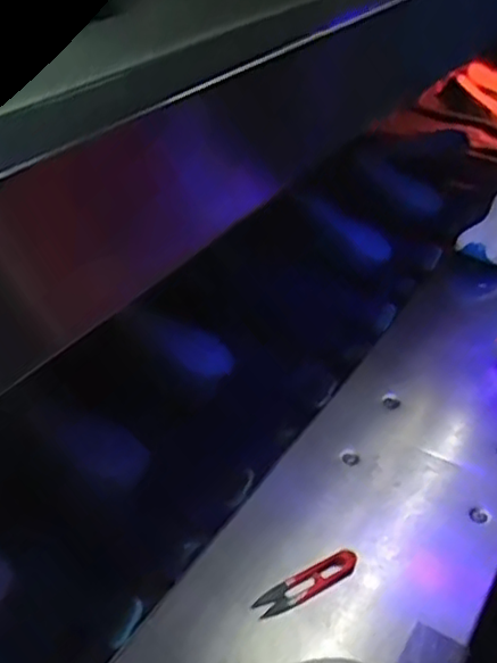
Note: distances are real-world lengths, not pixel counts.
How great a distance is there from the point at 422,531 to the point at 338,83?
0.836 m

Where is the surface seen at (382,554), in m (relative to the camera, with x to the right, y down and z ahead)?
(0.125, 0.207, 0.644)

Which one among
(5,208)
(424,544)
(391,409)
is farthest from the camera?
(5,208)

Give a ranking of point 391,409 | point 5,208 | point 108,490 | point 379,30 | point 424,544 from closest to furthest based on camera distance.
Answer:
point 424,544 < point 108,490 < point 391,409 < point 5,208 < point 379,30

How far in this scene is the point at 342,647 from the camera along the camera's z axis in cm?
56.8

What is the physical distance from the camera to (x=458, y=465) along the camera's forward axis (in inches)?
29.44

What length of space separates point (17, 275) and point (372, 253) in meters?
0.576

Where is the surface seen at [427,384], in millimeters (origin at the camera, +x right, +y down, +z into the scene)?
(224, 67, 879)

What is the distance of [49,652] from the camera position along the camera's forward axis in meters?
0.609

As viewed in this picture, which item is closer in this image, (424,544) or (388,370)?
(424,544)

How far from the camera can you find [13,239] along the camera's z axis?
3.494 feet

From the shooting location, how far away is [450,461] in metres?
0.752

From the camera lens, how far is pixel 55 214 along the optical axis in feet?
3.520

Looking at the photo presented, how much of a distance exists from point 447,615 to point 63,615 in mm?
339

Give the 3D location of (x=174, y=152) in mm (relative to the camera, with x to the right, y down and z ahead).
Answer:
(-104, -253, 1038)

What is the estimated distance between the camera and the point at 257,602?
0.601 metres

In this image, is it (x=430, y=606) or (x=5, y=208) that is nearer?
(x=430, y=606)

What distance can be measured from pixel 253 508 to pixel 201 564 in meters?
0.076

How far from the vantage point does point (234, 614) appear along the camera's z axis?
595 mm

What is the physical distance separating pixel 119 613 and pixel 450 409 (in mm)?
450

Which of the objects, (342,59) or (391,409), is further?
(342,59)

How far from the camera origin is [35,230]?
107.0 centimetres

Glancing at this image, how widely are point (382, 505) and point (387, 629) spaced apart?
0.135m
